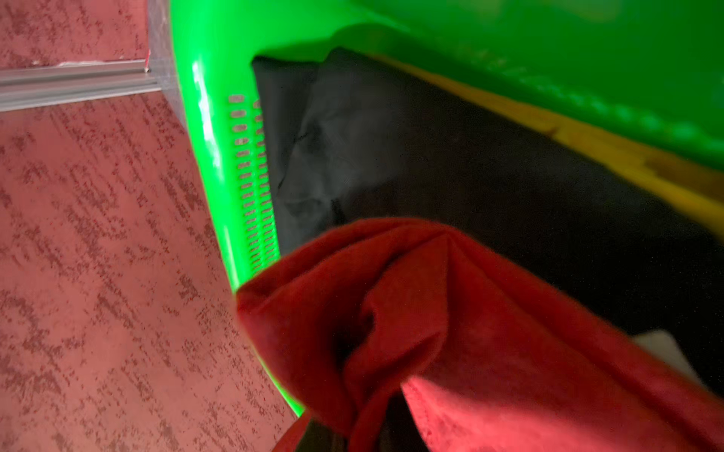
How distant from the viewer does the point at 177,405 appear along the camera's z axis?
40.7 centimetres

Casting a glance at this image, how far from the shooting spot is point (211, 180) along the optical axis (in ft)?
0.528

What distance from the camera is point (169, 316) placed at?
425 mm

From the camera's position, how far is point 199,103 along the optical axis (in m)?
0.132

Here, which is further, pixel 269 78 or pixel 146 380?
pixel 146 380

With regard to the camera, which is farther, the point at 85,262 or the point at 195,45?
the point at 85,262

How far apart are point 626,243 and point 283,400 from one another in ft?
1.923

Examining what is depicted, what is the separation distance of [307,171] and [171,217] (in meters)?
0.443

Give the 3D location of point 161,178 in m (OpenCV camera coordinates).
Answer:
(-0.360, -0.077, 0.465)

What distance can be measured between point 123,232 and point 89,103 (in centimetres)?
20.9

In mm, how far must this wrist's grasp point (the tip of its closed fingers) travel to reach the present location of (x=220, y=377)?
478

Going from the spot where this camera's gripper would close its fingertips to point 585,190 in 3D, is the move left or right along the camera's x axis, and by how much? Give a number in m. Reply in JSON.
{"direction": "right", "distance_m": 0.070}

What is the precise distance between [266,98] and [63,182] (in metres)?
0.474

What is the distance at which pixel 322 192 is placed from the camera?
0.145 m

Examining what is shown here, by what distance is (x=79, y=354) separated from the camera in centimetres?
35.5

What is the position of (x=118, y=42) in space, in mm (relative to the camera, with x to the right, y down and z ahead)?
(-348, -245, 367)

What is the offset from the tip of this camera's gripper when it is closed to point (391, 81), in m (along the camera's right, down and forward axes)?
(0.013, -0.104, 0.007)

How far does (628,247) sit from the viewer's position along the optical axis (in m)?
0.078

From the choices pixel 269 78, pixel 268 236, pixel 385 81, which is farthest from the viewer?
pixel 268 236

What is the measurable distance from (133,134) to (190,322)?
0.329 meters

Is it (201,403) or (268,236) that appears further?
(201,403)

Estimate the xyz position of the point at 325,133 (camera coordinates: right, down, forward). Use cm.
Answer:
(-1.7, -4.3, 13.0)

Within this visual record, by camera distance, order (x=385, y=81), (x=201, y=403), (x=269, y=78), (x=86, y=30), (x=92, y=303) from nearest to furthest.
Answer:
(x=385, y=81) < (x=269, y=78) < (x=86, y=30) < (x=92, y=303) < (x=201, y=403)

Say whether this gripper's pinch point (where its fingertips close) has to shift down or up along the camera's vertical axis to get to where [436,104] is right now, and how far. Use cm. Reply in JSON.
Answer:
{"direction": "up", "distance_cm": 9.2}

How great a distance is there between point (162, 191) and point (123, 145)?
0.093 meters

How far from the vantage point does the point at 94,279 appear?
1.251 ft

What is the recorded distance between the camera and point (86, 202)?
1.295ft
